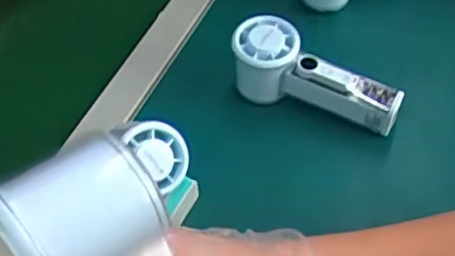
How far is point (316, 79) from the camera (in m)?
0.51
